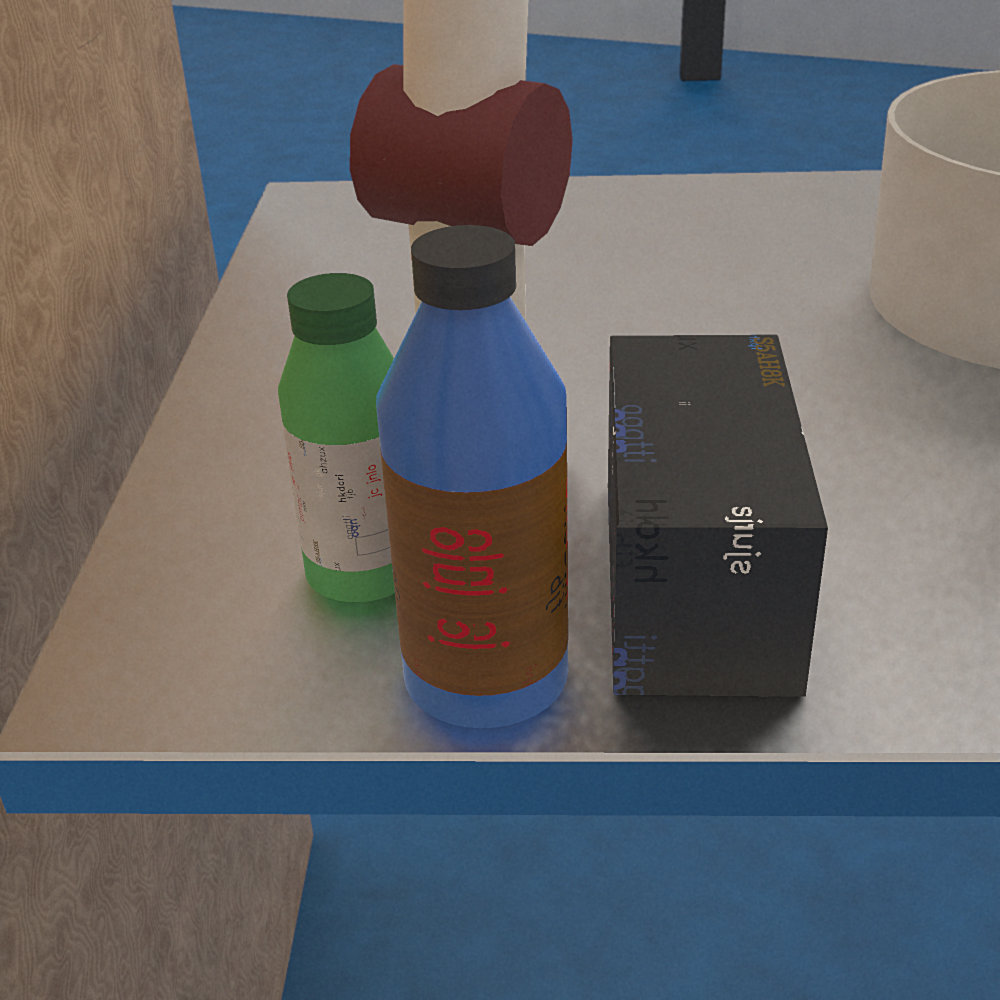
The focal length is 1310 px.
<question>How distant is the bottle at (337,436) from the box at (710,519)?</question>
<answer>~0.135 metres</answer>
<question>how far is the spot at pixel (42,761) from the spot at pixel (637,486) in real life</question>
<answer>~0.220 metres</answer>
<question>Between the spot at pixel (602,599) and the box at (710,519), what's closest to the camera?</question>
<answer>the box at (710,519)</answer>
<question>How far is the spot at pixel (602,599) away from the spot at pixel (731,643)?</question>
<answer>~0.072 metres</answer>
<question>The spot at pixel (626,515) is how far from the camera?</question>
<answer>~0.419 metres</answer>
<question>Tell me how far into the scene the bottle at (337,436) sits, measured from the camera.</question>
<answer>~0.462 metres</answer>
